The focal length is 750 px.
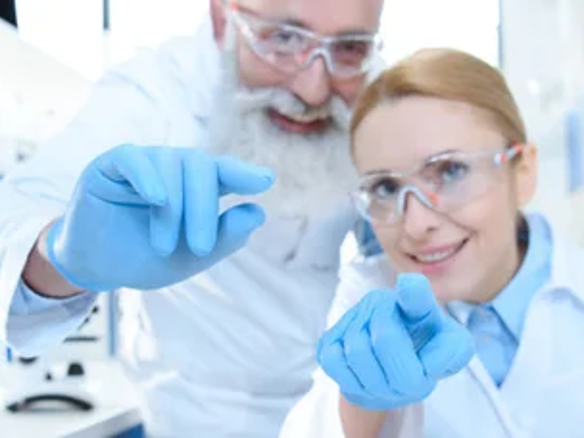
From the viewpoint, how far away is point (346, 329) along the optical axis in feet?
2.30

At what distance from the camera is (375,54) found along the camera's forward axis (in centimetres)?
137

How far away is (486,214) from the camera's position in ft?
3.61

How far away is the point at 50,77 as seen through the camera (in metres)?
2.93

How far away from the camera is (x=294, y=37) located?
1309 mm

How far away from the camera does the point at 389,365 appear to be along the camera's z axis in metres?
0.69

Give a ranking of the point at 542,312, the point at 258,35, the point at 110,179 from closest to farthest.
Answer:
the point at 110,179 < the point at 542,312 < the point at 258,35

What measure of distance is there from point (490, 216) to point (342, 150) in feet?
1.42

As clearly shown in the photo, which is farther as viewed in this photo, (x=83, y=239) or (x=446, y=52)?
(x=446, y=52)

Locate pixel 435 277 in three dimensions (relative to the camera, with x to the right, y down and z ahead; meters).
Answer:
(0.21, 0.09, 1.09)

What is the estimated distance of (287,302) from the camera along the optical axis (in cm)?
153

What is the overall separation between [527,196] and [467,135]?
0.60 ft

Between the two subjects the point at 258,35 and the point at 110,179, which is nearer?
the point at 110,179

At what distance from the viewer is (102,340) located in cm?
242

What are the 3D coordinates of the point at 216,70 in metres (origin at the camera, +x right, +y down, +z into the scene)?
(-0.15, -0.29, 1.52)

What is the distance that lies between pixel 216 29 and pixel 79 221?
0.85 meters

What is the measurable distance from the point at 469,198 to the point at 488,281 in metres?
0.15

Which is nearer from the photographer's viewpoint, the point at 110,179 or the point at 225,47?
the point at 110,179

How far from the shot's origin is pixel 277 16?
131 centimetres

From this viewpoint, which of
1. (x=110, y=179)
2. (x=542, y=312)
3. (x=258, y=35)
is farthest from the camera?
(x=258, y=35)

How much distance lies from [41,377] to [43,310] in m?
0.60

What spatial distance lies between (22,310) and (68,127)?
43 cm

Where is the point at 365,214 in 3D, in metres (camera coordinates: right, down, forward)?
(0.11, -0.01, 1.15)
